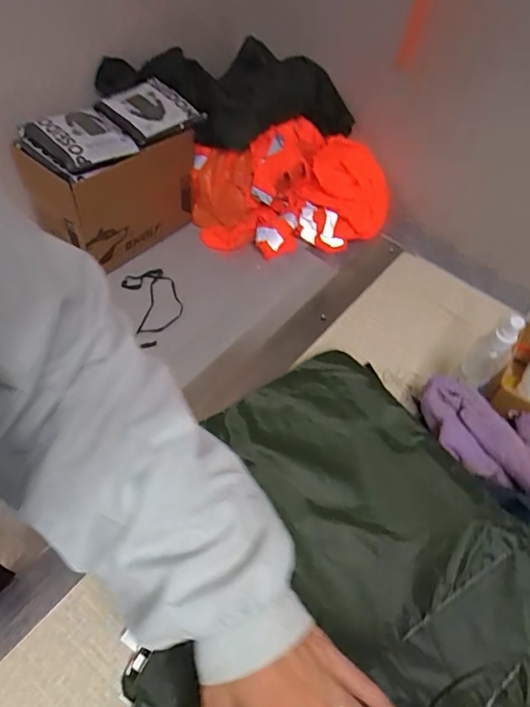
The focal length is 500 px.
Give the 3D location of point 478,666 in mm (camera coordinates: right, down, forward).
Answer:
(182, 265, 421)

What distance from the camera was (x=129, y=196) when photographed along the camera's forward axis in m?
1.72

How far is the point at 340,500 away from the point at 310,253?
4.919 feet

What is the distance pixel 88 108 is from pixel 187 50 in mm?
389

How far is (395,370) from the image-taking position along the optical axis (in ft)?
2.06

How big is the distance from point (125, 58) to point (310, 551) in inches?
58.36

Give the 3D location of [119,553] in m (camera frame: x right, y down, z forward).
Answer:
(-0.096, 0.131, 0.327)

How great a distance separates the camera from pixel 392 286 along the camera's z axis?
0.72 metres

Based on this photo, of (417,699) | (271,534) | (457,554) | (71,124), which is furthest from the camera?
(71,124)

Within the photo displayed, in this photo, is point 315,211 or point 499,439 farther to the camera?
point 315,211

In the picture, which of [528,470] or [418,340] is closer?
[528,470]

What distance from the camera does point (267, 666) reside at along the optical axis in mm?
295

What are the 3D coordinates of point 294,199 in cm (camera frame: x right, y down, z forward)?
(10.6, -54.7, 176.3)

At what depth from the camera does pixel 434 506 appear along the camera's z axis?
0.47 m

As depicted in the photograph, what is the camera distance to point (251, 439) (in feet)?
1.69

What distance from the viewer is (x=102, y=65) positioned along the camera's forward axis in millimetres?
1444

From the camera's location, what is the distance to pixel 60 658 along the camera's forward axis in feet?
1.35

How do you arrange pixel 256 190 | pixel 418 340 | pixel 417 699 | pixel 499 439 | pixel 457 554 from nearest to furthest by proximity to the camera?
pixel 417 699 < pixel 457 554 < pixel 499 439 < pixel 418 340 < pixel 256 190

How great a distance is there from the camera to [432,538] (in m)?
0.46

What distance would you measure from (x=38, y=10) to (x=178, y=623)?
163.4 cm

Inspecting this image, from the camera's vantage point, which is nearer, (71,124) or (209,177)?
(71,124)

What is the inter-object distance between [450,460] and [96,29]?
1512 millimetres

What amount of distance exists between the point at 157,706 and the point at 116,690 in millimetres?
46
